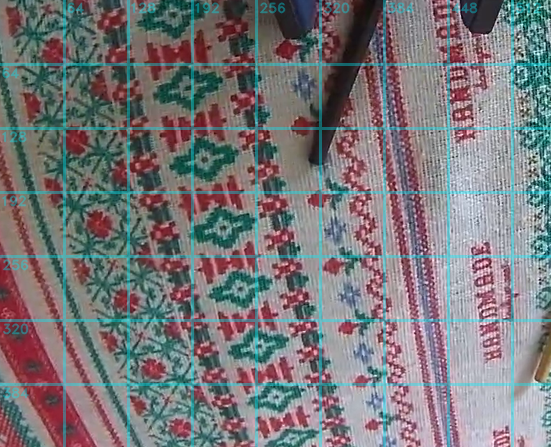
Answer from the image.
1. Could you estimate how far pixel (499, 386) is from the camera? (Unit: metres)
approx. 0.157 meters
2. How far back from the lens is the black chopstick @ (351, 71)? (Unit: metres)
approx. 0.125 meters
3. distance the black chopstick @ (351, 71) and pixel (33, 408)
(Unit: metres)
approx. 0.140 meters
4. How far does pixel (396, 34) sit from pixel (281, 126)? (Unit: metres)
approx. 0.037 meters
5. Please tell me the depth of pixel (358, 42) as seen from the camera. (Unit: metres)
approx. 0.123 meters
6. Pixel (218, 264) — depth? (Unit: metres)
approx. 0.140 meters
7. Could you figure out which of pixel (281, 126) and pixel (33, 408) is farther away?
pixel (33, 408)
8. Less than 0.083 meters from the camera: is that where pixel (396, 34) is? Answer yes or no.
no
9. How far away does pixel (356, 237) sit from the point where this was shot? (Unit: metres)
approx. 0.140 meters
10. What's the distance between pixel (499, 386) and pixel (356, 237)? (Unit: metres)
approx. 0.073 meters
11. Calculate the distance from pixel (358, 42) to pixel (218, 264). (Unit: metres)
approx. 0.067 meters
